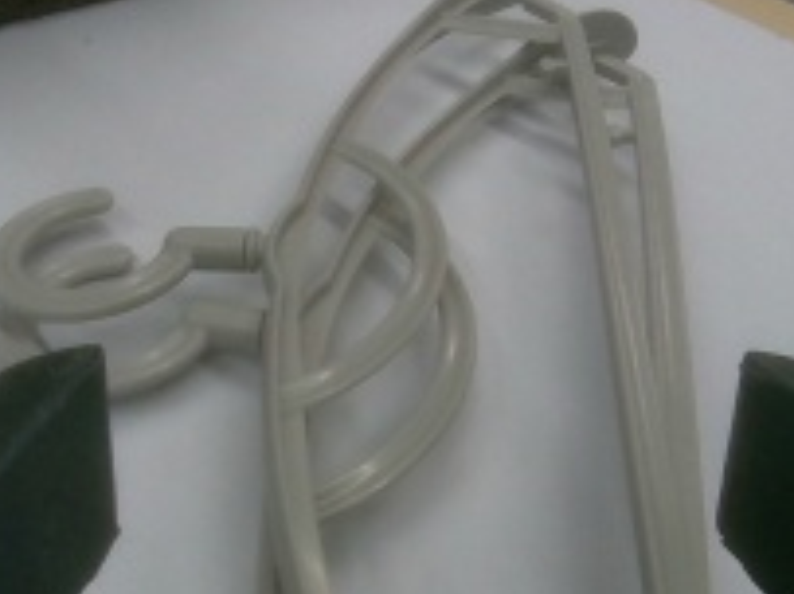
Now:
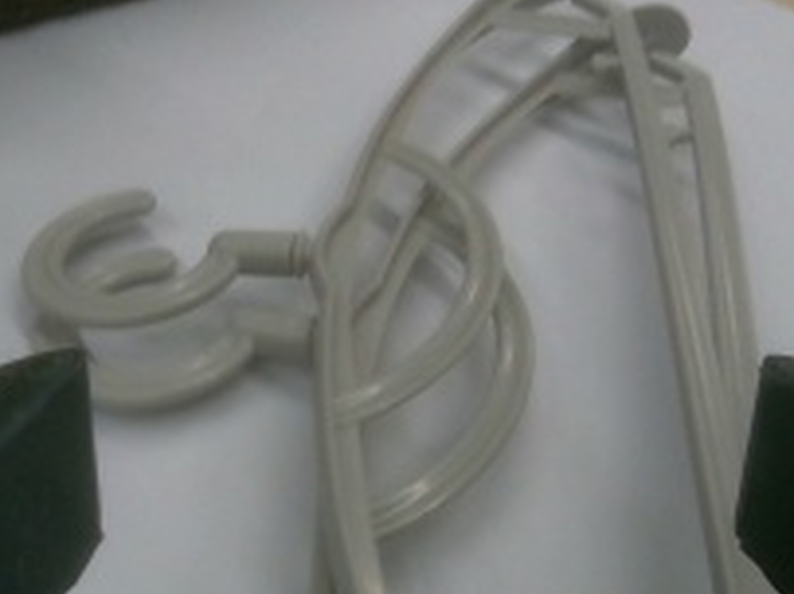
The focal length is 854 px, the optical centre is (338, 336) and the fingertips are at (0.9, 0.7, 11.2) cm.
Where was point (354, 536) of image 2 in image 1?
[297, 518]
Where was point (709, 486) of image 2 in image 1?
[637, 467]
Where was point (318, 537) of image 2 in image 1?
[264, 520]
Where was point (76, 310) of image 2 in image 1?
[34, 305]
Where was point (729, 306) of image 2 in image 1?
[663, 299]
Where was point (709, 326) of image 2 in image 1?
[644, 318]
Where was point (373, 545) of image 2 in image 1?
[316, 526]
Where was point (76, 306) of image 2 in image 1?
[34, 301]
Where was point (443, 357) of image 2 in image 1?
[389, 346]
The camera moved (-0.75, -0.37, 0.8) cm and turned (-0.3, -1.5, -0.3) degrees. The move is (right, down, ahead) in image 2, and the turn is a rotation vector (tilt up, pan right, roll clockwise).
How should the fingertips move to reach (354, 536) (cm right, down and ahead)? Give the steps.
In image 1: (297, 518)
Lens distortion: small
Without the rotation = (297, 518) rotated by (0.3, 1.5, 0.3) degrees = (318, 513)
Disparity in x = 318 - 354 = -36 px
Pixels from centre = 318 - 338 = -20 px
Depth = (focal length * move right - pixels from centre * move ahead) / disparity = (854 * (-0.75) - (-20) * 0.8) / (-36) = (-640.5 - (-16)) / (-36) = -624.5 / (-36) = 17.3 cm
Right of the camera = (x - centre x) * depth / focal length = (354 - 338) * 17.3 / 854 = 0.3 cm
Down from the camera = (y - centre y) * depth / focal length = (536 - 336) * 17.3 / 854 = 4.1 cm
From the fingertips = (right, down, depth) - fingertips = (0.3, 4.1, 17.3) - (0.9, 0.7, 11.2) = (-0.6, 3.4, 6.1) cm
Would the fingertips close on that exact spot? no
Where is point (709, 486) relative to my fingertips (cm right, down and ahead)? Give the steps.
In image 1: (637, 467)
Lens distortion: small
Without the rotation = (637, 467) rotated by (0.3, 1.5, 0.3) degrees = (661, 465)
Disparity in x = 661 - 709 = -48 px
Pixels from centre = 661 - 338 = 323 px
Depth = (focal length * move right - pixels from centre * move ahead) / disparity = (854 * (-0.75) - 323 * 0.8) / (-48) = (-640.5 - 258.4) / (-48) = -898.9 / (-48) = 18.7 cm
Right of the camera = (x - centre x) * depth / focal length = (709 - 338) * 18.7 / 854 = 8.1 cm
Down from the camera = (y - centre y) * depth / focal length = (486 - 336) * 18.7 / 854 = 3.3 cm
From the fingertips = (right, down, depth) - fingertips = (8.1, 3.3, 18.7) - (0.9, 0.7, 11.2) = (7.2, 2.6, 7.5) cm
Would the fingertips close on that exact spot? no
